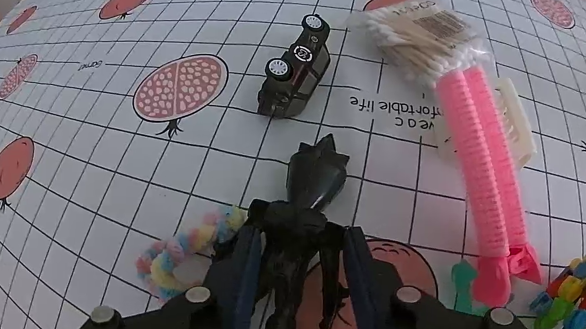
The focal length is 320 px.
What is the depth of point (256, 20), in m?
0.23
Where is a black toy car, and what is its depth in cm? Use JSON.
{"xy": [293, 74], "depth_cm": 16.3}
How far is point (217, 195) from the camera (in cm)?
16.4
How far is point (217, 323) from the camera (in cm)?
6.9
